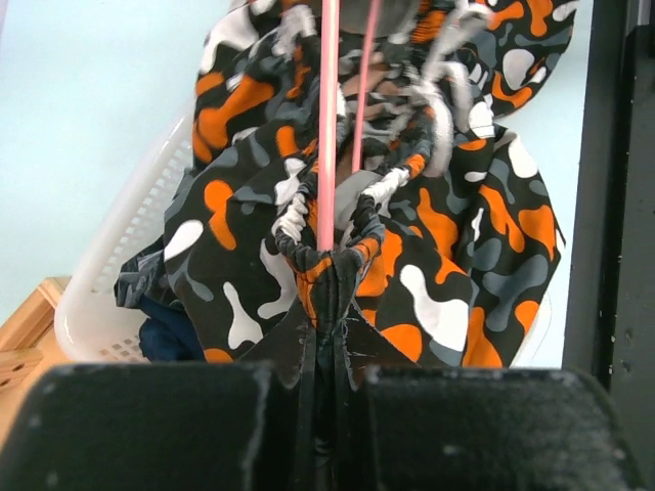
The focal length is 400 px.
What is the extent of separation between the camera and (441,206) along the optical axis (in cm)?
26.9

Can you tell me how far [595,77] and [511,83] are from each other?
8.5 cm

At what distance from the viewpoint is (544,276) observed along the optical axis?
0.25m

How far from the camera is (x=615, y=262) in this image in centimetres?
37.9

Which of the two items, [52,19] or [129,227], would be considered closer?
[129,227]

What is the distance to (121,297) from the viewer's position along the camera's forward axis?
357 mm

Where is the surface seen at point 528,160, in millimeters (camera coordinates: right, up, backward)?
(136, 55, -271)

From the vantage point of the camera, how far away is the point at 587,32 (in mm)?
406

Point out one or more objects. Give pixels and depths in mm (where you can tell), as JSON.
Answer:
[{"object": "white basket", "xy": [108, 260], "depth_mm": 355}, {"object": "hanger", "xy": [328, 153]}]

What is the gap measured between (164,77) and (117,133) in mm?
88

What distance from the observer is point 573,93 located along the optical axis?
1.316 ft

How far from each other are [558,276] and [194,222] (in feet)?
1.15

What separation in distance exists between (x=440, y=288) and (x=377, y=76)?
0.11 m

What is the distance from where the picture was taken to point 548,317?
0.28 meters

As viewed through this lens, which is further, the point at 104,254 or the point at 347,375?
the point at 104,254

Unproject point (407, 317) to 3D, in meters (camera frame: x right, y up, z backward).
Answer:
(0.040, -0.040, -0.204)

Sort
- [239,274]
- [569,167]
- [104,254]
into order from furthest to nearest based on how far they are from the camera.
[569,167], [104,254], [239,274]

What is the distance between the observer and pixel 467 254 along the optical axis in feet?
0.85
